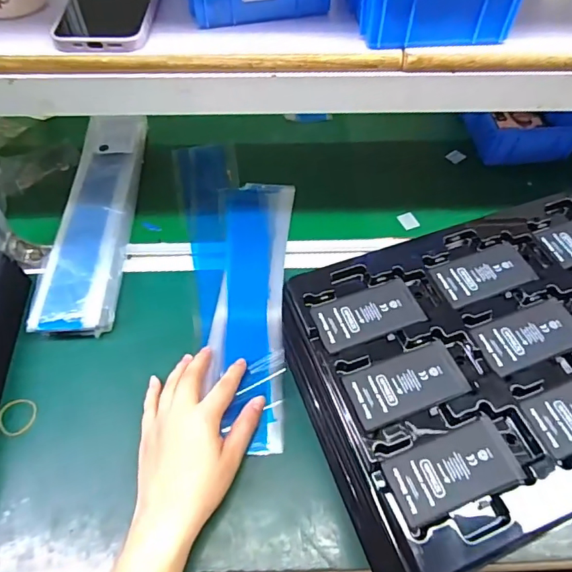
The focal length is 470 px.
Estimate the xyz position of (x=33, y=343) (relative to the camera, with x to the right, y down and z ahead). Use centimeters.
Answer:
(-25.8, 5.7, 49.7)

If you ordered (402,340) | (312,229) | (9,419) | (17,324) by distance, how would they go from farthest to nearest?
(312,229), (17,324), (9,419), (402,340)

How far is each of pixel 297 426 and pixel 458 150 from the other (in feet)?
1.46

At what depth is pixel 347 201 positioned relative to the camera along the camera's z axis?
2.045ft

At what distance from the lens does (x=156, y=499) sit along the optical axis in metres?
0.38

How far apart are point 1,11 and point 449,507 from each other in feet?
1.71

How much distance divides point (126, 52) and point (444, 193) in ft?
1.39

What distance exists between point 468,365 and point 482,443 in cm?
5.7

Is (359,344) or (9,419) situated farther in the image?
(9,419)

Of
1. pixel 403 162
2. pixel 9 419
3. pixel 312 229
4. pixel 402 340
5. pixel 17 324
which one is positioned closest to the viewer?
pixel 402 340

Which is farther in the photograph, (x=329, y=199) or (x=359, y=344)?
(x=329, y=199)

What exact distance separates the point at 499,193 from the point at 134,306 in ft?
1.56

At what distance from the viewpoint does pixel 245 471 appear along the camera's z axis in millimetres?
428

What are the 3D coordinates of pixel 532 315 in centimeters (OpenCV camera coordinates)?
(19.7, 2.3, 37.5)

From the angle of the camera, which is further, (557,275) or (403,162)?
(403,162)

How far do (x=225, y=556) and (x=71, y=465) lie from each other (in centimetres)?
15.9

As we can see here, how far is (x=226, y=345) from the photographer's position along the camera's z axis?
0.49 meters

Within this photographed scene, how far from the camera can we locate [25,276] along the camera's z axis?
52.5 cm

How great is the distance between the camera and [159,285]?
535 mm

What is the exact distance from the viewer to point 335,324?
37.2 centimetres

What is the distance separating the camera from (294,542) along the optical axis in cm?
39.7

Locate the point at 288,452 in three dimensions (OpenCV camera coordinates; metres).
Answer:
(0.003, 0.150, 0.437)

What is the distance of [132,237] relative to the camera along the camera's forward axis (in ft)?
1.86
